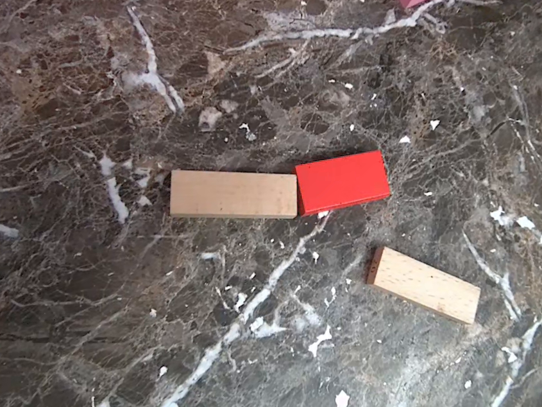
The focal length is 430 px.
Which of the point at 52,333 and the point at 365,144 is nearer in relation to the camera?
the point at 52,333

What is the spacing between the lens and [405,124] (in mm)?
306

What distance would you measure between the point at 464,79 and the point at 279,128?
0.154 m

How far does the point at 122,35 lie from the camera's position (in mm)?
289

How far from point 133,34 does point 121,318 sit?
0.165m

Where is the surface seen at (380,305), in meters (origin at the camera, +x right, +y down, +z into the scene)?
(0.074, 0.064, 0.281)

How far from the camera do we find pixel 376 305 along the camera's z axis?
281 mm

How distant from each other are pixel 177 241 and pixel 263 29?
0.147m

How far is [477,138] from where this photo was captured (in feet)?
1.027

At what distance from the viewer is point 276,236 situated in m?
0.280

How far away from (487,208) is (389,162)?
0.083 meters

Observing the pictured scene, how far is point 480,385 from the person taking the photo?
280mm

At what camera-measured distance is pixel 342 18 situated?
0.314 meters

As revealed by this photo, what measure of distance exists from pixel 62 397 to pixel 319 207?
17.3 cm

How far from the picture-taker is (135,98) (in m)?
0.283

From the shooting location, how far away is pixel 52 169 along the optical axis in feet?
0.883

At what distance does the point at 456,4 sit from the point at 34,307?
352mm

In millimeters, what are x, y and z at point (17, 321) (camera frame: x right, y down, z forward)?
(-134, 60, 253)

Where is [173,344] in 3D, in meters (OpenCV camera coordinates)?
(-0.055, 0.077, 0.261)

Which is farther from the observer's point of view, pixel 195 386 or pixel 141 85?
pixel 141 85
